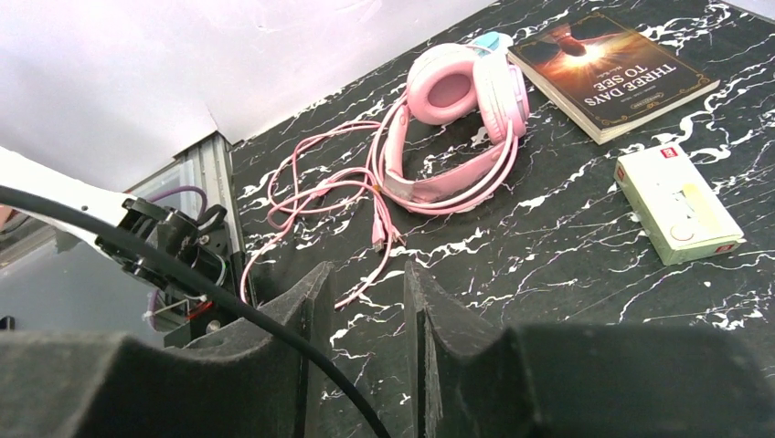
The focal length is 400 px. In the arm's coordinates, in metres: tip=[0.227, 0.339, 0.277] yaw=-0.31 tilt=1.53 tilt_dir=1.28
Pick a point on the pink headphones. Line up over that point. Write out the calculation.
Pink headphones: at (456, 79)
Spot straight below the gripper: (476, 411)
Offset right in the image: about 0.042 m, ignoring height (the point only appears left of the landing spot because of the viewpoint)
Offset up in the image: about 0.363 m
Image right, in the arm's axes = (cos(yaw), sin(yaw)) = (cos(-0.31), sin(-0.31)) = (0.952, -0.305)
Image up, in the arm's axes = (-sin(yaw), cos(yaw)) = (0.305, 0.952)
Move = offset right * image right + offset up * image up = 0.042 * (0.952, -0.305) + 0.363 * (0.305, 0.952) = (0.151, 0.333) m
New position = tip + move = (0.227, 0.339) + (0.151, 0.333) = (0.378, 0.672) m
Distance to move = sqrt(0.151^2 + 0.333^2) = 0.366 m
Lined up before moving (within 0.02 m)? 0.366 >= 0.02, so no
